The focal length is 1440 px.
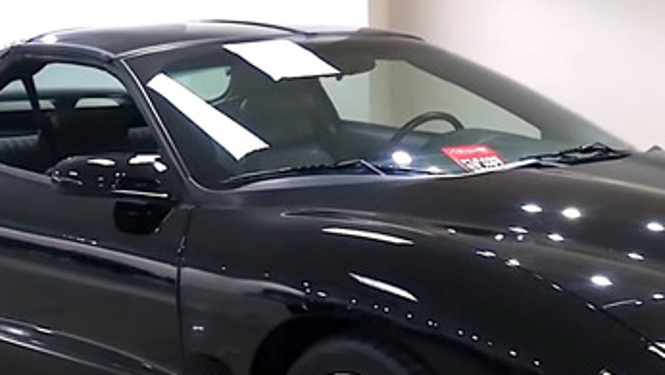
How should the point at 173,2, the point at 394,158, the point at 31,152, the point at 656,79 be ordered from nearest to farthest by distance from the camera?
the point at 394,158 < the point at 31,152 < the point at 656,79 < the point at 173,2

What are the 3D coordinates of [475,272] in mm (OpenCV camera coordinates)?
(270, 159, 2713)

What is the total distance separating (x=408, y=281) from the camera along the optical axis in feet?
9.05

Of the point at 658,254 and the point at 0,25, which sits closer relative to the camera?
the point at 658,254

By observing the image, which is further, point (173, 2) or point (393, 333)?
point (173, 2)

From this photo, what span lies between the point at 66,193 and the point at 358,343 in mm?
1094

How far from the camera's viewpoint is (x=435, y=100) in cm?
383

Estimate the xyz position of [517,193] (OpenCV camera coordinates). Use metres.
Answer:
(0.40, 0.01, 3.08)

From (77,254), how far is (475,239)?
3.63 ft

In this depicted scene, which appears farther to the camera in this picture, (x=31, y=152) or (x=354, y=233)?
(x=31, y=152)

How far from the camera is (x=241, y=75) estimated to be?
12.0ft

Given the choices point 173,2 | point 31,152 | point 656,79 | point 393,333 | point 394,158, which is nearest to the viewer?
point 393,333

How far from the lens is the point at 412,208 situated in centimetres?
301

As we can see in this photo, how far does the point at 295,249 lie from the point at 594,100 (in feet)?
12.6

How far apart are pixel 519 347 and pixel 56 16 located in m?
6.16

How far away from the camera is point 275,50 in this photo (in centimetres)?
379

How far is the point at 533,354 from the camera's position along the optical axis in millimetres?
2530

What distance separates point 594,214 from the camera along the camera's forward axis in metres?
2.95

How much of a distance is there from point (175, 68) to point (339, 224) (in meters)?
0.85

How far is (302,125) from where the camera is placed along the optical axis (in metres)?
3.54

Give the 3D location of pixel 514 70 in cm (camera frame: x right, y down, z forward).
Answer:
(85, -55, 677)

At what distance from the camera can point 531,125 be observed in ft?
12.4

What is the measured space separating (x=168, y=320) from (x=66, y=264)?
0.40m
